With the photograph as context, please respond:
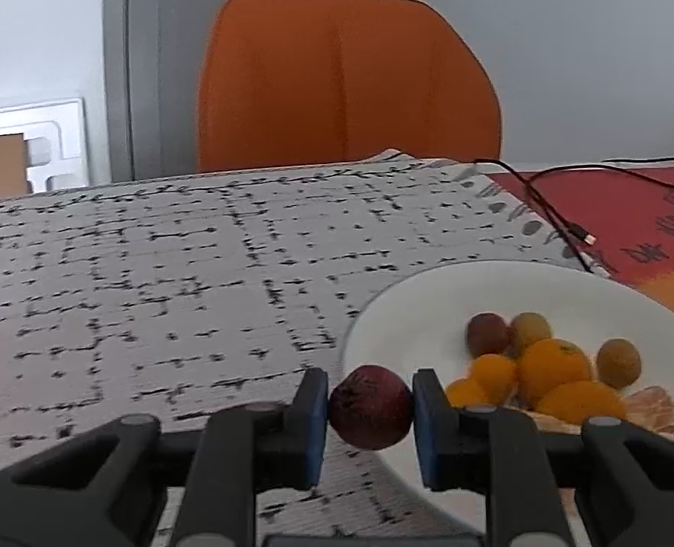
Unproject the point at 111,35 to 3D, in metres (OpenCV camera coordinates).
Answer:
(-0.648, -0.663, 1.422)

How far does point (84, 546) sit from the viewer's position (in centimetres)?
5.8

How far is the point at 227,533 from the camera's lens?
0.07m

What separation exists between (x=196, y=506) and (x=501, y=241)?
0.40 m

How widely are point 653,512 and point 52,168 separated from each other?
68.82 inches

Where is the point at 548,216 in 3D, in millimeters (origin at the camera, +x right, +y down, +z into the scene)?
(183, -49, 468)

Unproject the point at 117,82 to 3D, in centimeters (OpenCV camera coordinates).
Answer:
(-64.1, -54.3, 149.6)

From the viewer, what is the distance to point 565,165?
0.62 metres

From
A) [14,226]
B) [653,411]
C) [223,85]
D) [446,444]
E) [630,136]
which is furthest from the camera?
[630,136]

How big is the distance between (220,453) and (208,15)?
1650 mm

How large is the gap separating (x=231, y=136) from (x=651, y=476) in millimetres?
652

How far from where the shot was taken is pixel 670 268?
428 mm

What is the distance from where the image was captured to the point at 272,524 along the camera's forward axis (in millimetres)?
214

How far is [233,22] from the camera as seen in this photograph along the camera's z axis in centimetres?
68.7

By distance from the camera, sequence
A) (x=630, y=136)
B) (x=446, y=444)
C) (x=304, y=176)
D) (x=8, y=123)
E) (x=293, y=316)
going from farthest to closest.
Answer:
(x=8, y=123), (x=630, y=136), (x=304, y=176), (x=293, y=316), (x=446, y=444)

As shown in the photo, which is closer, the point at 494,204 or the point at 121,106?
the point at 494,204

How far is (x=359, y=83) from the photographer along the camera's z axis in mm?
811

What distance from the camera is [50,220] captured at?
421mm

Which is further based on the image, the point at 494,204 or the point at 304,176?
the point at 304,176

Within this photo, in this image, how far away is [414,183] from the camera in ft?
1.70

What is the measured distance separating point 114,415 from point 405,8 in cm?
77.1

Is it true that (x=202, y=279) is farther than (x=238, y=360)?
Yes

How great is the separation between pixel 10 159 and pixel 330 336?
150.2cm
